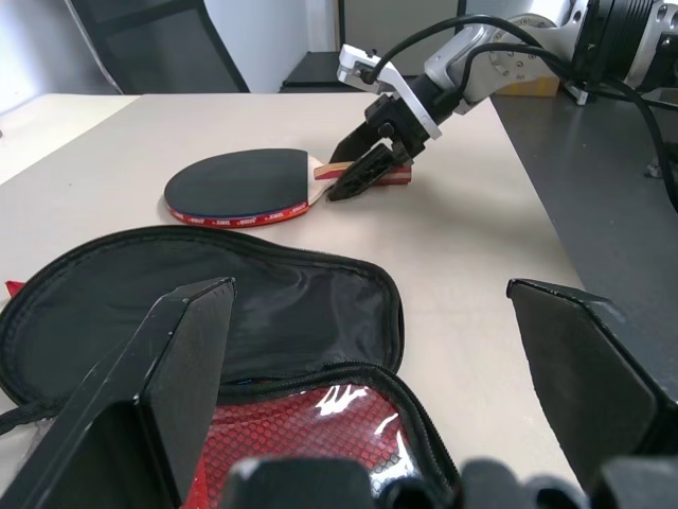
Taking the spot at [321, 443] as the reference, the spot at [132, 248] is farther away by 14.0 centimeters.
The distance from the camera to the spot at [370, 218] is 38.4 centimeters.
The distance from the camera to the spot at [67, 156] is 53.1 centimeters.
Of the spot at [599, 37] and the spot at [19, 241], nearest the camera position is the spot at [599, 37].
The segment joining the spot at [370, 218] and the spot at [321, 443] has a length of 22.2 centimeters.
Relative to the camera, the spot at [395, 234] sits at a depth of 36.3 centimeters.
